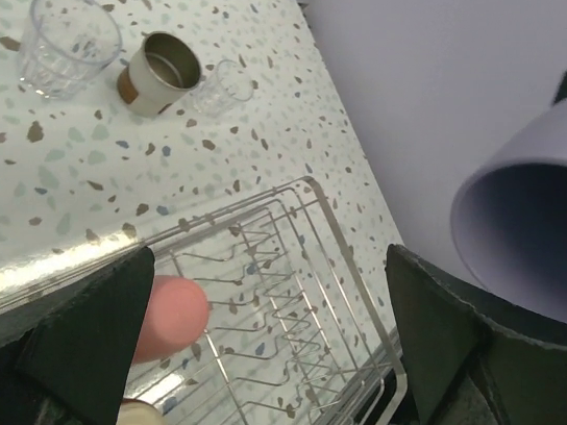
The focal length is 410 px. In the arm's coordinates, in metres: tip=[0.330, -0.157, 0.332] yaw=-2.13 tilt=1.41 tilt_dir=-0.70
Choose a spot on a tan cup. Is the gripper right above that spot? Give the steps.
Tan cup: at (151, 94)
Going straight down, the gripper lands at: (34, 342)
Gap right in the image ≈ 0.035 m
Gap up in the image ≈ 0.270 m
Image right, in the arm's axes = (cos(yaw), sin(yaw)) = (cos(-2.13), sin(-2.13)) = (-0.531, -0.848)
Image up, in the arm's axes = (-sin(yaw), cos(yaw)) = (0.848, -0.531)
Move = gap right · image right + gap up · image up = 0.035 · (-0.531, -0.848) + 0.270 · (0.848, -0.531) = (0.210, -0.173) m
New position = tip + move = (0.330, -0.157) + (0.210, -0.173) = (0.540, -0.330) m
Distance to move = √(0.210² + (-0.173)²) = 0.272 m
Lined up (within 0.02 m)? 0.272 ≥ 0.02, so no
